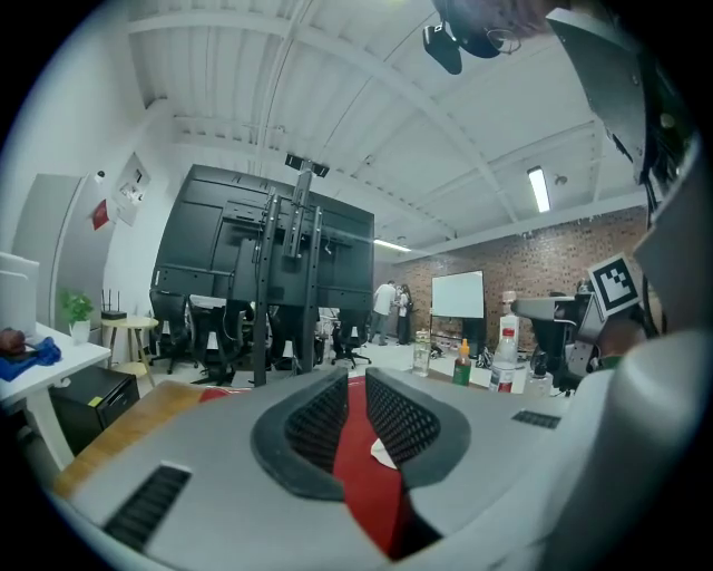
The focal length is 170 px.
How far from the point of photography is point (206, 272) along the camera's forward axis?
2.068 feet

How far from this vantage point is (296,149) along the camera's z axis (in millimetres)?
1916

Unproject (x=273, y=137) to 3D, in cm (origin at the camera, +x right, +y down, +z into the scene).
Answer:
(-108.6, -189.4, 166.1)

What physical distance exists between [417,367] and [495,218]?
428.8 cm

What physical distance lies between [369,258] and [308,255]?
0.487 meters

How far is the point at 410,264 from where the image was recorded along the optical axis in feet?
17.402

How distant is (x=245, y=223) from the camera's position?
70.0cm

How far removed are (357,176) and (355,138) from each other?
745 millimetres

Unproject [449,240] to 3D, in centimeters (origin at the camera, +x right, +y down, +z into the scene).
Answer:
(257.9, -117.9, 427.2)

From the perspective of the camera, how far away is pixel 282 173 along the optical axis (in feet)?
7.677

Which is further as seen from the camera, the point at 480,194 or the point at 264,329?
the point at 480,194

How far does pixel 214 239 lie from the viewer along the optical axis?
673 mm

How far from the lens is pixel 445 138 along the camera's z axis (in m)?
1.579

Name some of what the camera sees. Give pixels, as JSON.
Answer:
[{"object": "white bottle", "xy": [382, 453]}]

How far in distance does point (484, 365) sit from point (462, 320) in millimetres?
1074

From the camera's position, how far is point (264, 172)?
2266 millimetres

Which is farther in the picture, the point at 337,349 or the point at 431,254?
the point at 431,254

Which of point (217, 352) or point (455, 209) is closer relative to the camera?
point (217, 352)
